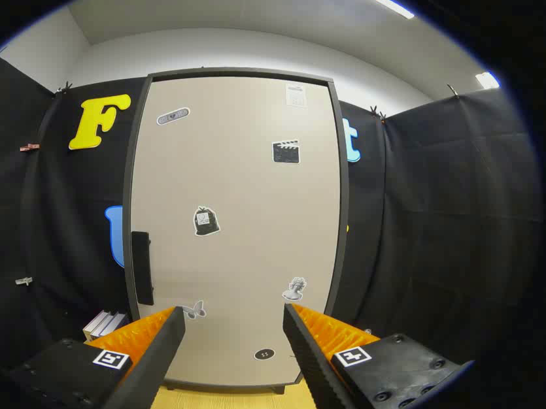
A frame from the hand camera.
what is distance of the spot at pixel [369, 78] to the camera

126.8 cm

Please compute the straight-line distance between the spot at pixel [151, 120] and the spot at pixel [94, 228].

58.0 cm

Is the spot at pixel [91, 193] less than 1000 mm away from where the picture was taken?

yes

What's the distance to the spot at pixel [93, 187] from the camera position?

59.9 cm

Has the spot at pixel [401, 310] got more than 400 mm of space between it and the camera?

yes

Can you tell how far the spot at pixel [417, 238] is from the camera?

83.9 cm

